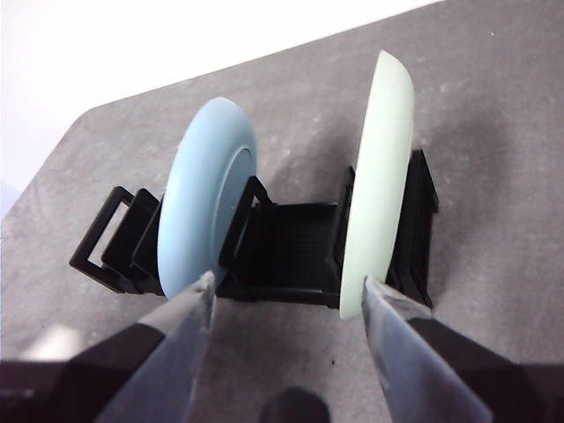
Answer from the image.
- the rack seen at (292, 246) or the point at (398, 64) nearer to camera
= point at (398, 64)
- I'd like to know how much farther the point at (89, 50) is than the point at (443, 229) from where the camera is. [millimeters] Just the number.
= 442
- Distance between the point at (89, 50) and the rack seen at (292, 246) please
[millimeters] Just the number.
= 665
- Given the point at (65, 255) and the point at (363, 136), return the one farther from the camera.
= point at (65, 255)
- camera to the point at (263, 131) distance pls
[millimeters] Just the number.
= 594
- Range to the point at (109, 203) (millimeters)? Just the number.
= 515
- How far is the point at (363, 136) to the point at (109, 203) (millimeters)? Just the number.
= 404
- Can you estimate how far the point at (65, 255) is from the point at (398, 64) (millimeters)? Just the number.
= 594
